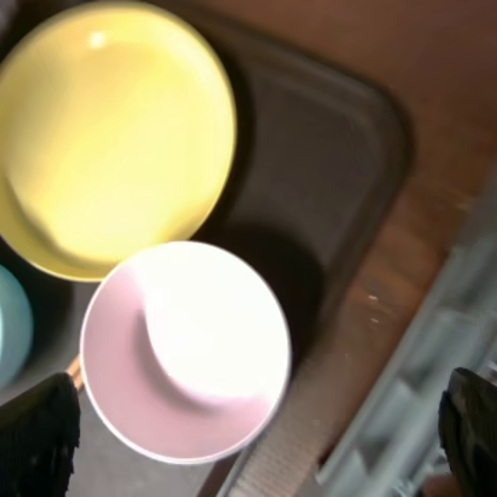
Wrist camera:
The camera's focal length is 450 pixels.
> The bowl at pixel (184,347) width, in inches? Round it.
5in
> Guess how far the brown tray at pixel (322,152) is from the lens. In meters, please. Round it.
0.29m
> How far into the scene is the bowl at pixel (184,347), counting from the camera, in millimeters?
290mm
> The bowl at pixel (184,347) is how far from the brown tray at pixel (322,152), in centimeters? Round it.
15cm
